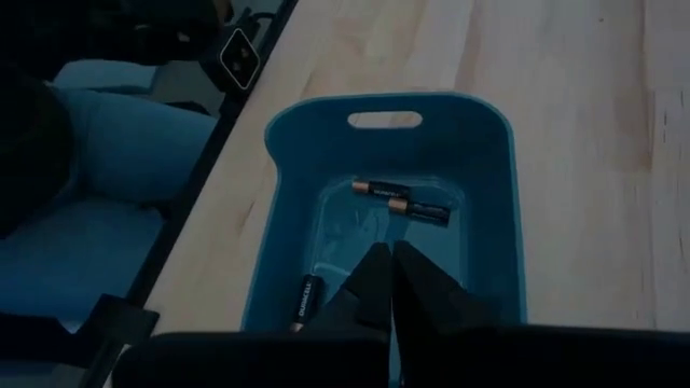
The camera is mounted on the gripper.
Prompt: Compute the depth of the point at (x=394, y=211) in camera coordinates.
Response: 255 millimetres.

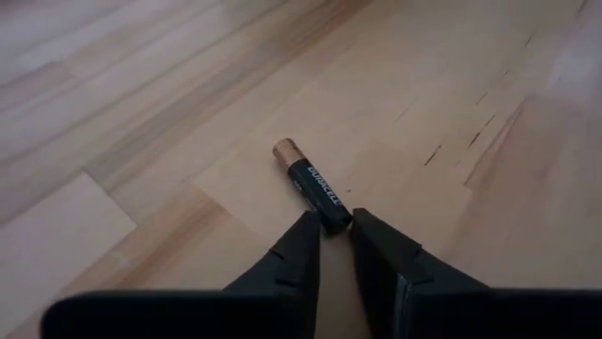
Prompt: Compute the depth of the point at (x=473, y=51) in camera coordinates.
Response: 162 millimetres.

